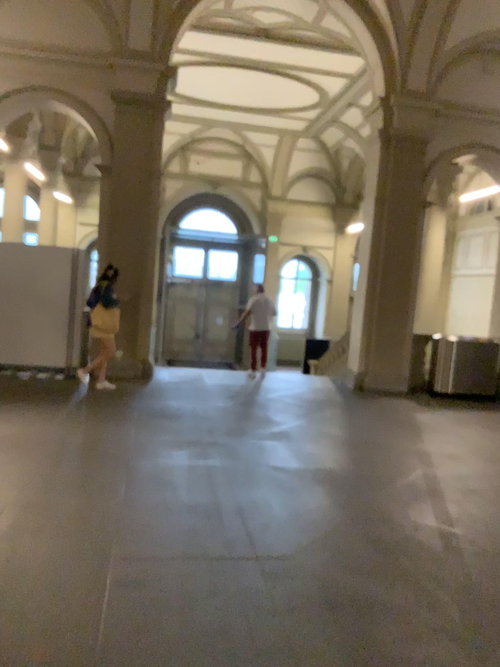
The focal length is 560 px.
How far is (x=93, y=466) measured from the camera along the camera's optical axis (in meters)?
4.45

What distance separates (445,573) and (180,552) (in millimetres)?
1515

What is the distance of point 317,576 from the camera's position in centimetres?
305

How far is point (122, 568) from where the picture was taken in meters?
2.97

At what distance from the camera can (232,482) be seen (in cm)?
438

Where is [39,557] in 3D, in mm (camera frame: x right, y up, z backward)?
(-1134, -1208, -3012)

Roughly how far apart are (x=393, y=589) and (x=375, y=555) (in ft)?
1.23

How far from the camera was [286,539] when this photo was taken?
11.4ft

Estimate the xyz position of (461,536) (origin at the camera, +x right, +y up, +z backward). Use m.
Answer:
(1.38, -1.35, -3.71)

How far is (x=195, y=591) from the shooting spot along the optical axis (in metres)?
2.81

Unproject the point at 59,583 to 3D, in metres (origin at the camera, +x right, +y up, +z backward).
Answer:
(-0.94, -1.24, -2.78)

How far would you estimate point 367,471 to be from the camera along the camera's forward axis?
16.0 ft

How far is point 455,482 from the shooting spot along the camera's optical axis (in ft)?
15.8

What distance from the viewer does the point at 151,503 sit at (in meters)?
3.86
